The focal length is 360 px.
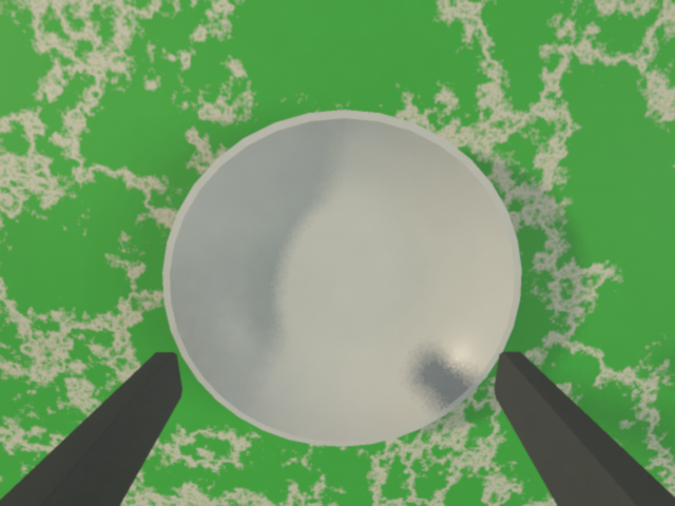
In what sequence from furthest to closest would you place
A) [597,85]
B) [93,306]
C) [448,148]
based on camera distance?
[93,306], [597,85], [448,148]

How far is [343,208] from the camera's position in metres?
0.171

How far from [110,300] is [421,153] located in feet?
0.564

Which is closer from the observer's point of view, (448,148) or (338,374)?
(448,148)

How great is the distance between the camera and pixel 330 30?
0.155 meters

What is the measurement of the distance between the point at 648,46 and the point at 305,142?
0.160 m

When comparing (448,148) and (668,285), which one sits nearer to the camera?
(448,148)

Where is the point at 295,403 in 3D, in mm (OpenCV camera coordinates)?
(-21, 77, 182)

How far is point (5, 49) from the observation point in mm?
154

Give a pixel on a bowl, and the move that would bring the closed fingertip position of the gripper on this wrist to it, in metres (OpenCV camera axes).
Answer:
[342,277], offset (0.002, -0.027, 0.064)

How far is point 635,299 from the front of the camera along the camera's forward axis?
0.629ft

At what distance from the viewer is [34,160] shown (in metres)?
0.167

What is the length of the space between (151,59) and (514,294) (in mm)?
190

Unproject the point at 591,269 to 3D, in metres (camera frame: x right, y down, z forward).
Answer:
(0.133, 0.009, 0.187)

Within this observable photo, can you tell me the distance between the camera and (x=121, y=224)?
17.5 centimetres

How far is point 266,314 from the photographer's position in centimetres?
18.5

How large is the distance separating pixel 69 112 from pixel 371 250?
0.503 ft

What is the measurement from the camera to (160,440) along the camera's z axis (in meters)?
0.209
